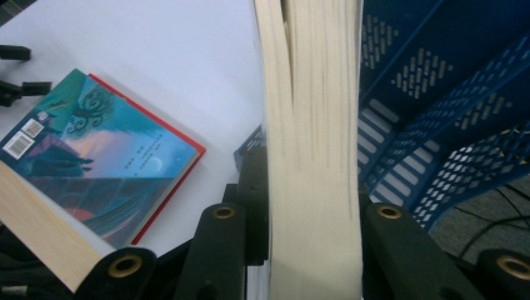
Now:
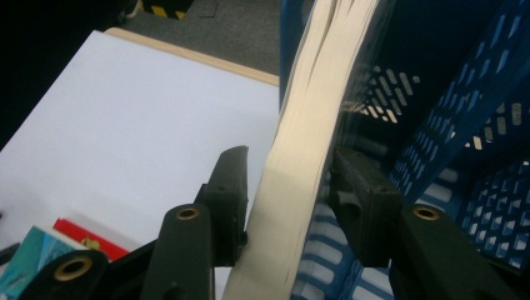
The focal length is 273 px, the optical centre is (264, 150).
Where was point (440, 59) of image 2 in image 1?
[414, 20]
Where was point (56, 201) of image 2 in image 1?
[87, 60]
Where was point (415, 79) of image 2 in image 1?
[396, 33]
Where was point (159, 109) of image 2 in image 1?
[194, 13]
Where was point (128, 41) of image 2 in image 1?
out of view
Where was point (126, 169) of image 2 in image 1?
[157, 51]
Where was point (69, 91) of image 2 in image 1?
out of view
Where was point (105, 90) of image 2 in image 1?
out of view
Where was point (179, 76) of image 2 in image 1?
out of view
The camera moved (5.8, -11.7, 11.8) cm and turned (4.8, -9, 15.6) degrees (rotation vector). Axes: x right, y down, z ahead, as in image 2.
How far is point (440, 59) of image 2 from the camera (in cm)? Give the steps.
Match in image 1: (414, 20)
Lens distortion: small
Corrected for the turn = (414, 20) rotated by (-4.8, 9, -15.6) degrees = (425, -6)
Parallax in y = -6 - 59 = -65 px
Pixels from centre = -6 - 150 = -156 px
Depth = (focal length · move down - pixels from centre · move ahead) / parallax = (273 · (-11.7) - (-156) · 11.8) / (-65) = (-3194.1 - (-1840.8)) / (-65) = -1353.3 / (-65) = 20.8 cm
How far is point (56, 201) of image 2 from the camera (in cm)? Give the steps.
Match in image 1: (87, 60)
Lens distortion: small
Corrected for the turn = (87, 60) rotated by (-4.8, 9, -15.6) degrees = (132, 131)
Parallax in x = 132 - 56 = 76 px
Pixels from centre = 132 - 264 = -132 px
Depth = (focal length · move right - pixels from centre · move ahead) / parallax = (273 · 5.8 - (-132) · 11.8) / 76 = (1583.4 - (-1557.6)) / 76 = 3141 / 76 = 41.3 cm
